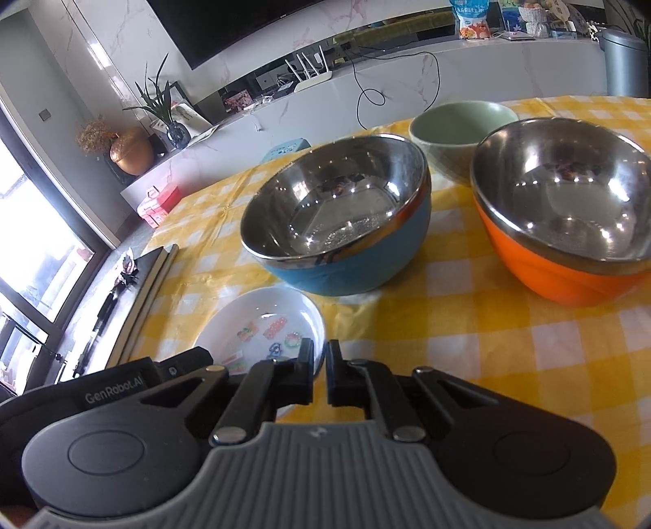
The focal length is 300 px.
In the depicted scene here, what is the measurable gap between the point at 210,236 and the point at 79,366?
0.229 m

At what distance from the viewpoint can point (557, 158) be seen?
12.7 cm

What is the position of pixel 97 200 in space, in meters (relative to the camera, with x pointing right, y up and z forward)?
(-1.602, 0.532, 1.718)

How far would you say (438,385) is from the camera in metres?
0.077

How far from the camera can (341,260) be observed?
0.464ft

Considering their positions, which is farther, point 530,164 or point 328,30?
point 328,30

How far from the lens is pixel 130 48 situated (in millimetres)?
1140

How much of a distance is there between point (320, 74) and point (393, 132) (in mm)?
1152

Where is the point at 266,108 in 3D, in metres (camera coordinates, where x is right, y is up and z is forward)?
(-0.249, 0.766, 1.247)

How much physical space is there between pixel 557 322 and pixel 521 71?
4.408 ft

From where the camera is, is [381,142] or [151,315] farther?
[151,315]

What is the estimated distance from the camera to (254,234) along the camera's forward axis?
18.4 centimetres

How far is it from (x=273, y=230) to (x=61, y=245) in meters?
2.595

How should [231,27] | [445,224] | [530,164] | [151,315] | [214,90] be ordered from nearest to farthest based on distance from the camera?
1. [530,164]
2. [445,224]
3. [151,315]
4. [231,27]
5. [214,90]

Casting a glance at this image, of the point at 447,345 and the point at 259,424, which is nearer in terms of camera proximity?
the point at 259,424

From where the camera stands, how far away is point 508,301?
14.8 centimetres

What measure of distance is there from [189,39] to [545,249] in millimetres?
1698

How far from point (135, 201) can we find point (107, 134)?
535 mm

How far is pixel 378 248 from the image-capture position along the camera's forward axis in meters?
0.142

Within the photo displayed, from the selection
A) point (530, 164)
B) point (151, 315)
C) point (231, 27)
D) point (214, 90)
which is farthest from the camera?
point (214, 90)

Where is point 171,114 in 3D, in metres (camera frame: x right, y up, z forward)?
(-0.857, 0.915, 1.422)

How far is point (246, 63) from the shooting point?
4.203ft

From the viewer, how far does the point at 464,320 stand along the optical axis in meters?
0.155
